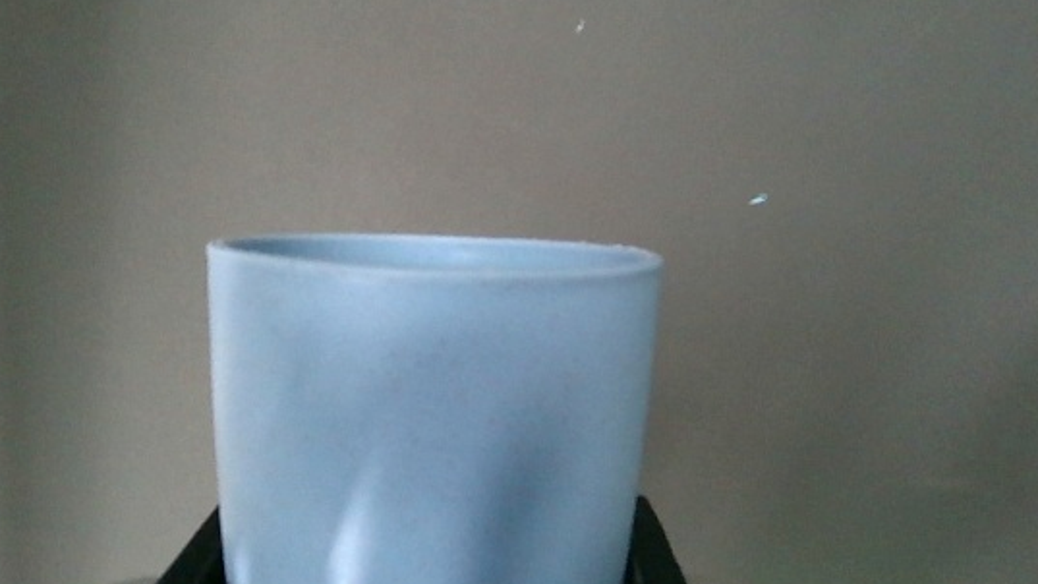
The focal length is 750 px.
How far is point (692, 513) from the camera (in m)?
0.587
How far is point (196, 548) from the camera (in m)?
0.133
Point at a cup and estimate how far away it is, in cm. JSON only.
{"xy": [432, 399], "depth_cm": 9.5}
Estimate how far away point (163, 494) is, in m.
0.664
